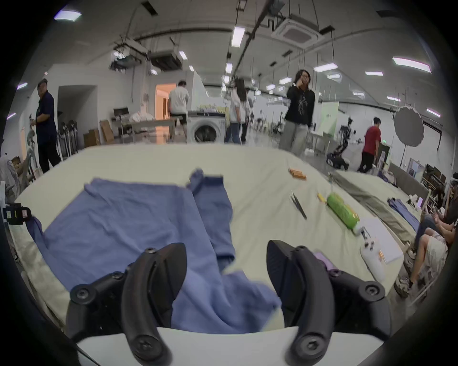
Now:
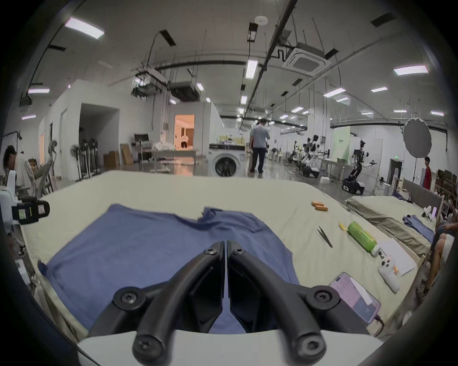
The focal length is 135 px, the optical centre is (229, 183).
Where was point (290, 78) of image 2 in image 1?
[280, 48]
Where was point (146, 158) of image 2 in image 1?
[126, 131]
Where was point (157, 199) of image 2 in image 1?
[125, 169]
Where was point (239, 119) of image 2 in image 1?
[224, 88]
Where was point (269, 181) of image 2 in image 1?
[246, 147]
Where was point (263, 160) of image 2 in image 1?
[246, 129]
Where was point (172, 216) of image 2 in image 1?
[135, 182]
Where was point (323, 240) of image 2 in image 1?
[296, 210]
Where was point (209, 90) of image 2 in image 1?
[193, 58]
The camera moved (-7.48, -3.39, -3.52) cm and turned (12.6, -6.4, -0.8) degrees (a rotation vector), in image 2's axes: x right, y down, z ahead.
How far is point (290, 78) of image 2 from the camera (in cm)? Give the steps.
Same point in image 1: (280, 48)
Lens distortion: too large to triangulate
Depth ≈ 562.3 cm
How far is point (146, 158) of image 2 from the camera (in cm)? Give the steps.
Same point in image 1: (126, 131)
Lens distortion: too large to triangulate
Depth ≈ 538.9 cm
